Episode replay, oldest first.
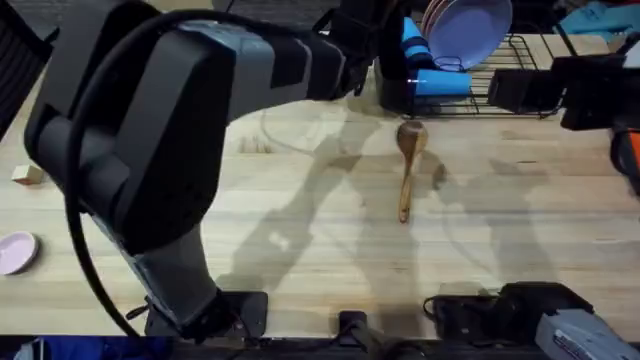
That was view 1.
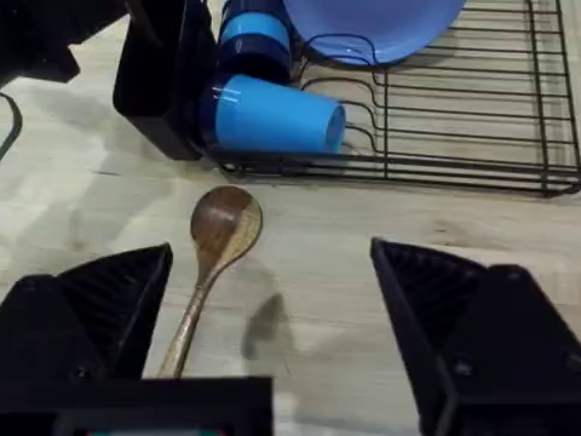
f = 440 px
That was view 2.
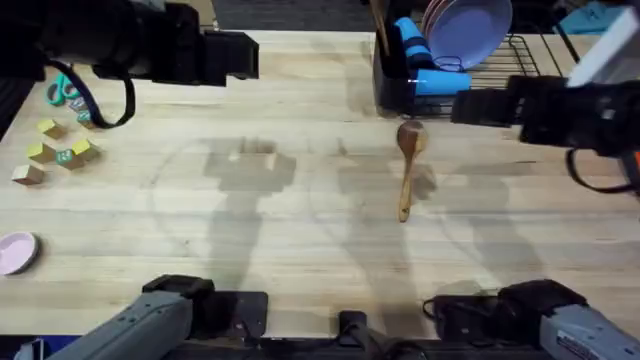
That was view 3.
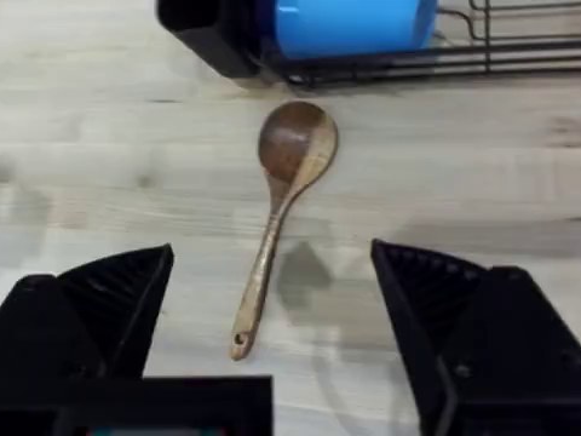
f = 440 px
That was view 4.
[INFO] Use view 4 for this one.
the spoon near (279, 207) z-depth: 41 centimeters
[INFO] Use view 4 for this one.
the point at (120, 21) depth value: 46 centimeters
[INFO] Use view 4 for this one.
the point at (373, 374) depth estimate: 39 centimeters
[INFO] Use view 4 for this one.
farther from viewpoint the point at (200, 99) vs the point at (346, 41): the point at (200, 99)
